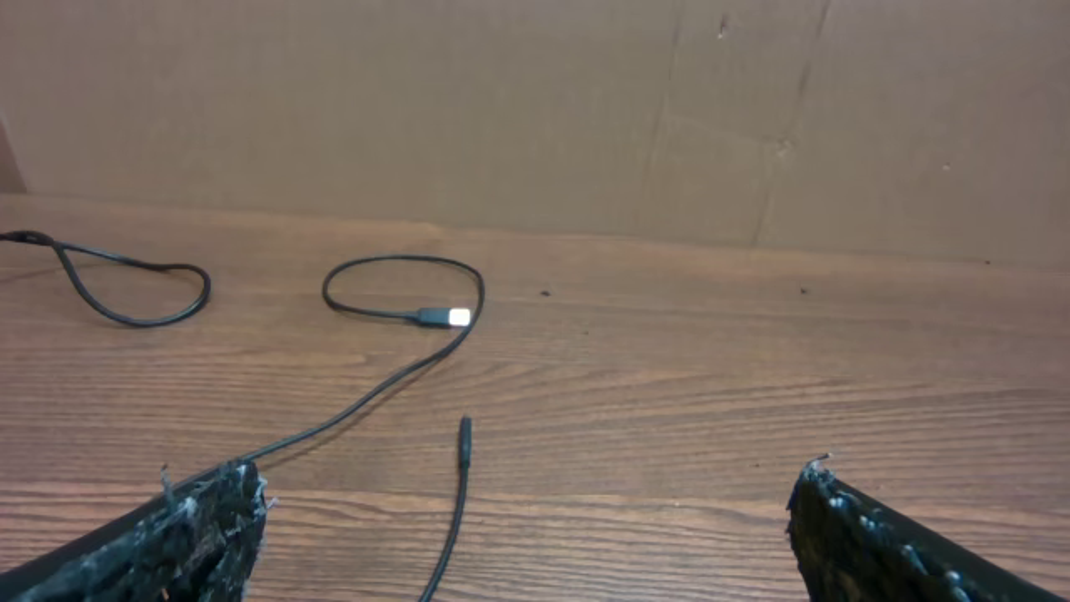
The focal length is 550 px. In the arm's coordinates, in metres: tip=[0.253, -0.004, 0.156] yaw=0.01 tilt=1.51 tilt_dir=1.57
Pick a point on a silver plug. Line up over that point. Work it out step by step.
Silver plug: pixel (445, 318)
Spot straight below the gripper: below the picture
Error right in the picture ≈ -0.057 m
Error up in the picture ≈ 0.305 m
Picture right, in the arm's axes = (cos(yaw), sin(yaw)) = (cos(0.01), sin(0.01)) = (1.000, 0.010)
Picture up, in the arm's axes = (-sin(yaw), cos(yaw)) = (-0.010, 1.000)
Move = error right × picture right + error up × picture up = -0.057 × (1.000, 0.010) + 0.305 × (-0.010, 1.000) = (-0.060, 0.304) m
Goal = tip + move = (0.253, -0.004) + (-0.060, 0.304) = (0.193, 0.300) m
Length of the move = √((-0.060)² + 0.304²) = 0.310 m
Lined up before the move (within 0.02 m)? 0.310 ≥ 0.02, so no
